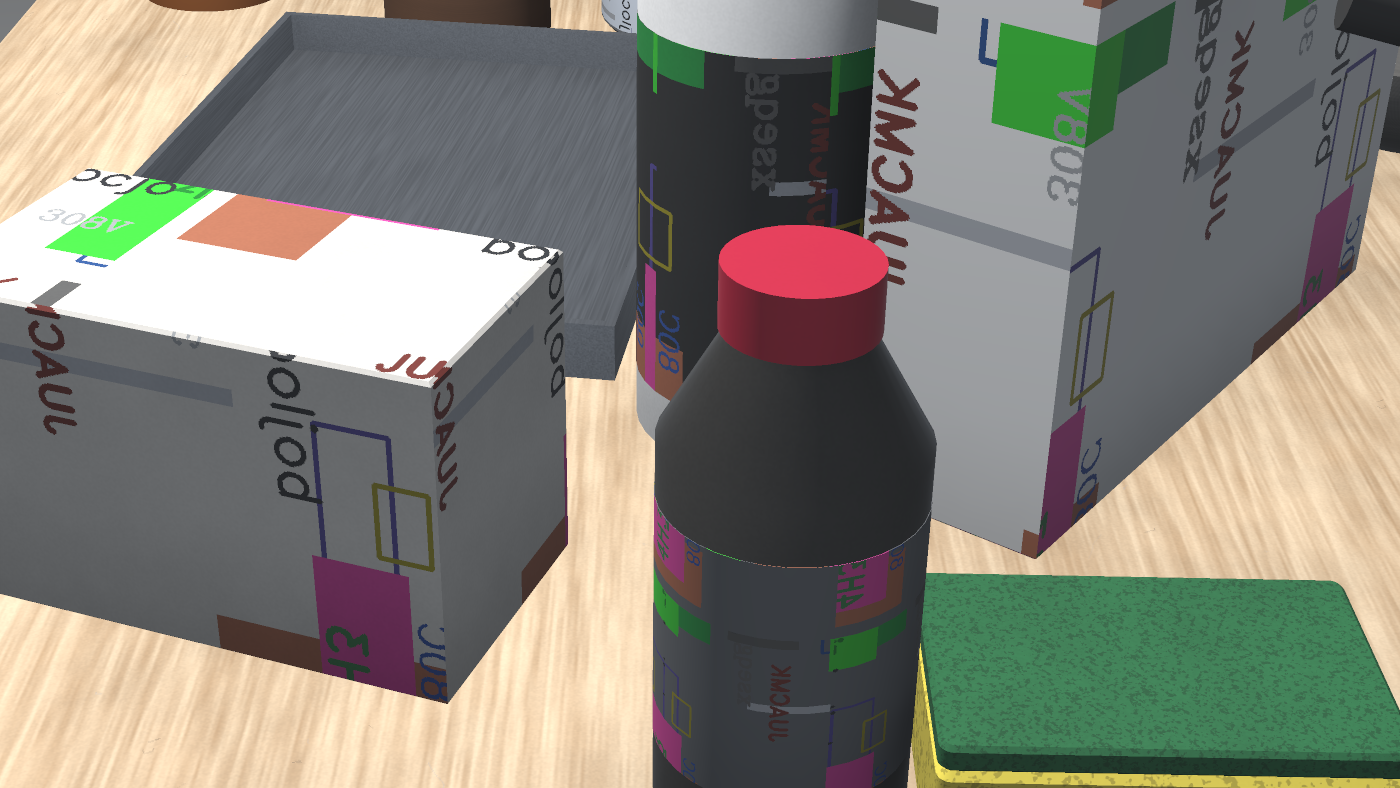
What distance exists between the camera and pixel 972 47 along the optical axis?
17.55 inches

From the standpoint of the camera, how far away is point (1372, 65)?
1.910 ft

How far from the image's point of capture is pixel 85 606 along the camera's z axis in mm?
463

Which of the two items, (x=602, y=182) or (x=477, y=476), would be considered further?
(x=602, y=182)

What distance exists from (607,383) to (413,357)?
157 mm

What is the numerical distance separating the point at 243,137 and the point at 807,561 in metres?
0.400

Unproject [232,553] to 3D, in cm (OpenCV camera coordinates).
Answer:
(-10.0, 3.4, 44.0)

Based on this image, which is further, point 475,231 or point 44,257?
point 475,231

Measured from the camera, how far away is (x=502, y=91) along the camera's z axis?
2.442ft

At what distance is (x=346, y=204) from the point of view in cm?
65.6

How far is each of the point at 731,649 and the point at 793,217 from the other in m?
0.146

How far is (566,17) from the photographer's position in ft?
2.705

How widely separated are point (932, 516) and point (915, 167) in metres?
0.090

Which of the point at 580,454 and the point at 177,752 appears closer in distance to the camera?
the point at 177,752

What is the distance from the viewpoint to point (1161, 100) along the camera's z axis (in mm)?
465

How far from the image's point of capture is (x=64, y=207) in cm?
46.9

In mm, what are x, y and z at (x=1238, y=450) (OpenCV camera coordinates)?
(141, 15, 538)
